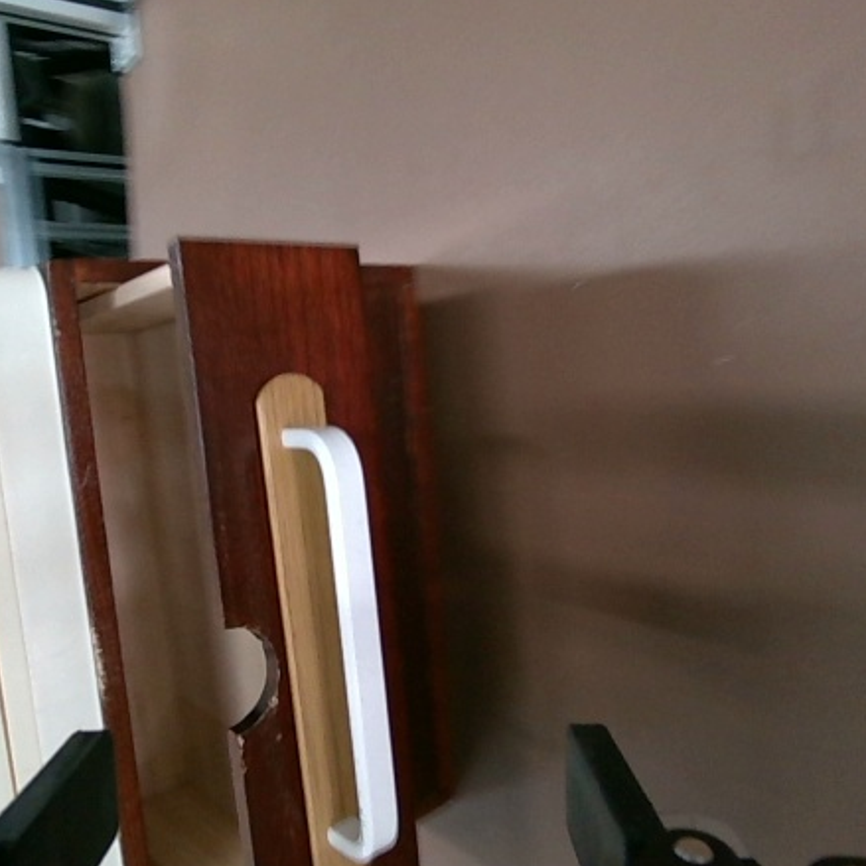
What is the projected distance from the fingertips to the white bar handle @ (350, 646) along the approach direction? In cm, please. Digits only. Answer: 10.8
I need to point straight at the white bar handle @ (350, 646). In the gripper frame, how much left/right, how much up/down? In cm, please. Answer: left 0.2 and down 3.4
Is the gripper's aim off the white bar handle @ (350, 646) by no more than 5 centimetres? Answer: Yes.
